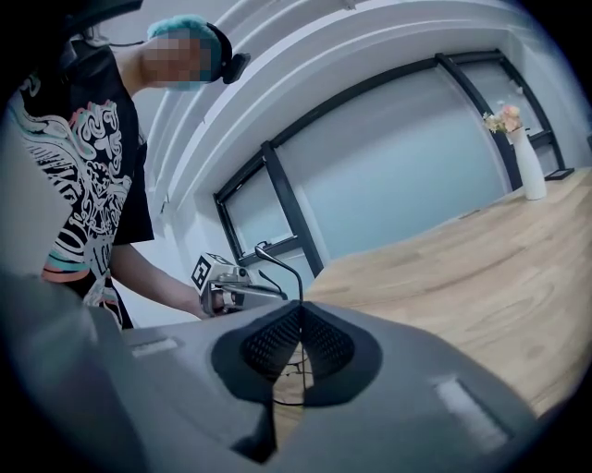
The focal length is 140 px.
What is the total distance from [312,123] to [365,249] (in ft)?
3.68

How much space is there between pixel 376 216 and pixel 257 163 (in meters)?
1.12

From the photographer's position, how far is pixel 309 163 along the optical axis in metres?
1.07

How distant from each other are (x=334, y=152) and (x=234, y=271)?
1.07 m

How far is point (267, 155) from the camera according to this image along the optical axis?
113.2 centimetres

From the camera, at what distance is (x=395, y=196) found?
0.83 m

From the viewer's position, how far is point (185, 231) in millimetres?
1599

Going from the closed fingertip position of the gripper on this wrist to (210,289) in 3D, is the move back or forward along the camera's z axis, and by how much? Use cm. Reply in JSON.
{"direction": "forward", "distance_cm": 9.7}

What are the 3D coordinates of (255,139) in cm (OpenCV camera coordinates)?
(-35.9, -79.5, 103.7)

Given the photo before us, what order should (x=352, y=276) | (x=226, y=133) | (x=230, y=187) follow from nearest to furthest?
(x=352, y=276), (x=226, y=133), (x=230, y=187)

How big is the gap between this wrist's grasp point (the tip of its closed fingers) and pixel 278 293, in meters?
0.11

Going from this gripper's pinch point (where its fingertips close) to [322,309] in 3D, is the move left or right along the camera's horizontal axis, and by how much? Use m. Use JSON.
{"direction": "right", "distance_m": 0.025}

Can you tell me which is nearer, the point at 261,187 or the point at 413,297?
the point at 413,297

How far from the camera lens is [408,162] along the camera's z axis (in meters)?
0.74

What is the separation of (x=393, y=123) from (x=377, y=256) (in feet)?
3.20

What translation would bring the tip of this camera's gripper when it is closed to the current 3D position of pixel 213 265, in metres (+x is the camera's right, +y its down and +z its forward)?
(-0.140, 0.004, 0.111)

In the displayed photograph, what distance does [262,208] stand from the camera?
1.36 meters

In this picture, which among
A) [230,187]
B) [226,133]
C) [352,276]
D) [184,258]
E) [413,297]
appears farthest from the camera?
[184,258]

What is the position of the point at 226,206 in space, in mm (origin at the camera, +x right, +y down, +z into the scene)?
(-899, -333, 1624)

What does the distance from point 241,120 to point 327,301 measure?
130.0 cm

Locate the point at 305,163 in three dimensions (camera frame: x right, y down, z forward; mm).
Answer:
(65, -583, 1089)

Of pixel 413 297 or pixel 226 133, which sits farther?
pixel 226 133

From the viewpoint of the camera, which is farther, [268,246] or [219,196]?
[219,196]

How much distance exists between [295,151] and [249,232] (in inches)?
37.78

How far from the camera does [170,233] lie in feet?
5.13

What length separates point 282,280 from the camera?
1382 mm

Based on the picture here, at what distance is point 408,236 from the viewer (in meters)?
0.83
